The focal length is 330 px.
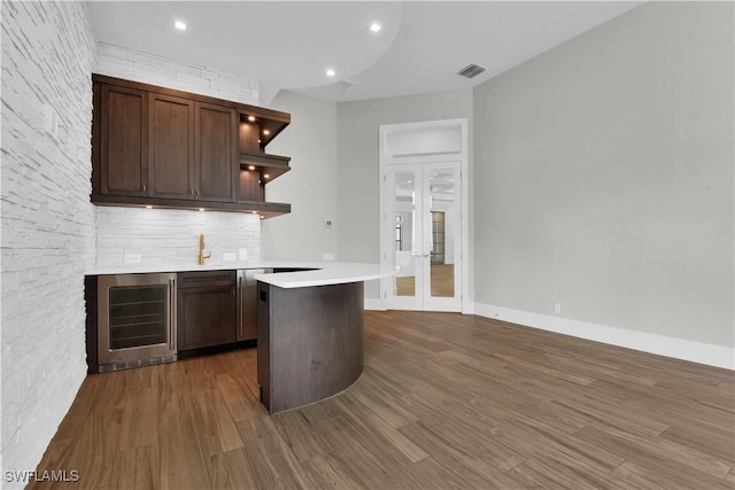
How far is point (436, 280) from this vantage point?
5.52 meters

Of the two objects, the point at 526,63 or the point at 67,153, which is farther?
the point at 526,63

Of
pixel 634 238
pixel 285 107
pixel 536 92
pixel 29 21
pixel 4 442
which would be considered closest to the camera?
pixel 4 442

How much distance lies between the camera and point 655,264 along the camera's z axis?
3.38 m

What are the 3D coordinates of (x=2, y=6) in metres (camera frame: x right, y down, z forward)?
(-1.51, -0.99, 1.38)

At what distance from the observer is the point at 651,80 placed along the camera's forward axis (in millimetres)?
3410

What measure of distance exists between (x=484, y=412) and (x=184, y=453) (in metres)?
1.81

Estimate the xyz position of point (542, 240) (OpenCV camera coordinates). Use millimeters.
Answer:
(2334, -61, 4426)

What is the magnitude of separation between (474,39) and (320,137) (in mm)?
2753

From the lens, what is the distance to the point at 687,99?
318 centimetres

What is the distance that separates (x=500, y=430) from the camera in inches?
78.7

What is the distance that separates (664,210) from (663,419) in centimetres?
218

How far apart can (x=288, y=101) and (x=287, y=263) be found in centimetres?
286

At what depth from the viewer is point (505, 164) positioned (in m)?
4.89

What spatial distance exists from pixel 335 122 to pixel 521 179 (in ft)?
10.6

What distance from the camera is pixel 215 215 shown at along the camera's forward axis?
399 centimetres

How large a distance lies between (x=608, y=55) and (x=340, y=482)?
15.9 ft

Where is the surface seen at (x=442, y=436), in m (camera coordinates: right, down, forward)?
(0.44, 1.12, 1.94)

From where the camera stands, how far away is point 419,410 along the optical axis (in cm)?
225

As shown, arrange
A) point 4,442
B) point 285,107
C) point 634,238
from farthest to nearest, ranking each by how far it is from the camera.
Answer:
point 285,107 > point 634,238 > point 4,442

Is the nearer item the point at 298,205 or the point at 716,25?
the point at 716,25

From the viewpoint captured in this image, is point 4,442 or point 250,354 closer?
point 4,442

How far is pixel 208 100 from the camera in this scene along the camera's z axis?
367 centimetres
